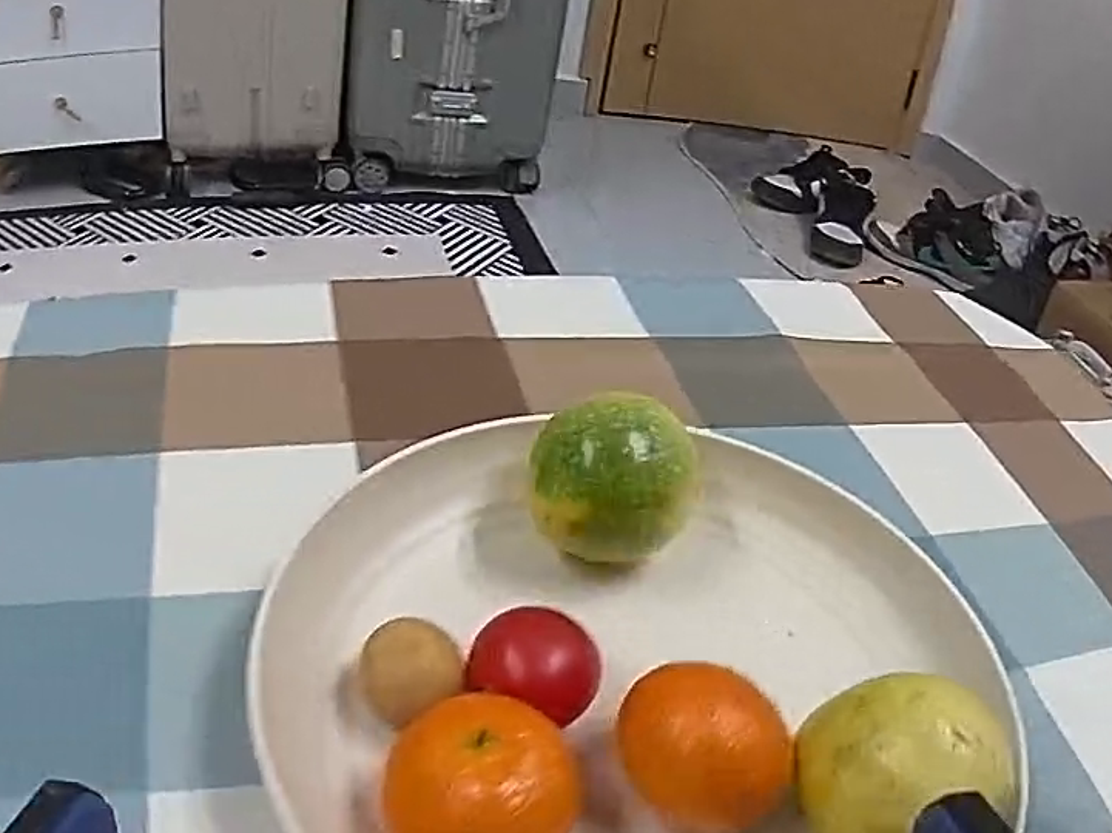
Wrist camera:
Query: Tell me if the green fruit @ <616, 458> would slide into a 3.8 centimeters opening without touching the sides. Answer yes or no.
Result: No.
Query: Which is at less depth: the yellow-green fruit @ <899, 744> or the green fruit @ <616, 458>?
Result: The yellow-green fruit.
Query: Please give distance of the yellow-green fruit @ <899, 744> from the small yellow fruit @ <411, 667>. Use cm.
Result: 14.1 centimeters.
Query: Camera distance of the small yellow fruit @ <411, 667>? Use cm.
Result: 27.4 centimeters.
